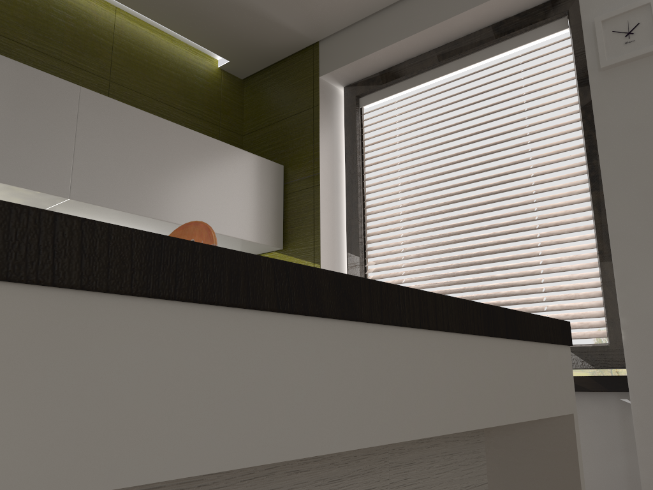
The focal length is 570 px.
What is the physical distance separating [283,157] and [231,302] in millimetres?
2427

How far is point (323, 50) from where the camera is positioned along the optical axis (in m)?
2.83

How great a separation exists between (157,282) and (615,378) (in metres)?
1.63

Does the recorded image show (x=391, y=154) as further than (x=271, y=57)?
Yes

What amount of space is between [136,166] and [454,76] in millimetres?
11662

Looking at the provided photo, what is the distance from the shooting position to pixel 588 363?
6.37 ft

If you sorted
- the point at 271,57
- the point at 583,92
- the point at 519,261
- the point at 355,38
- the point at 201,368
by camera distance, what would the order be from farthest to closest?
the point at 519,261
the point at 271,57
the point at 355,38
the point at 583,92
the point at 201,368

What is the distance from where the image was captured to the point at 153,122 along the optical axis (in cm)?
228

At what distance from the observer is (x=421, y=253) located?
8.21ft

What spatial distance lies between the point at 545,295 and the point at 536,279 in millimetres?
10491

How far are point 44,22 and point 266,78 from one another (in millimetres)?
1121

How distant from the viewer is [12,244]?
0.38 meters

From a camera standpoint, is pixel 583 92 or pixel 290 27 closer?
pixel 583 92

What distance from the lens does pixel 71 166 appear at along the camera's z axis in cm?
199

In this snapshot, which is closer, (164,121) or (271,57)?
(164,121)

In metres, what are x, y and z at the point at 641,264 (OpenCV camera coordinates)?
(0.92, 0.06, 1.65)

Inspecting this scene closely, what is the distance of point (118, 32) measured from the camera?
103 inches

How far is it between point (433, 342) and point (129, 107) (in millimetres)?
1815

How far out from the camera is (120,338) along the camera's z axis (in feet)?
1.42

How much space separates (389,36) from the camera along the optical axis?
8.42 feet

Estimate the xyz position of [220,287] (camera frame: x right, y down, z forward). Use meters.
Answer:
(-0.10, 0.04, 0.51)

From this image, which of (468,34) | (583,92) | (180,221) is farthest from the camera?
(468,34)

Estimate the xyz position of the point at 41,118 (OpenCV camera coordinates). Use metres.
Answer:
(-0.97, -0.43, 1.93)
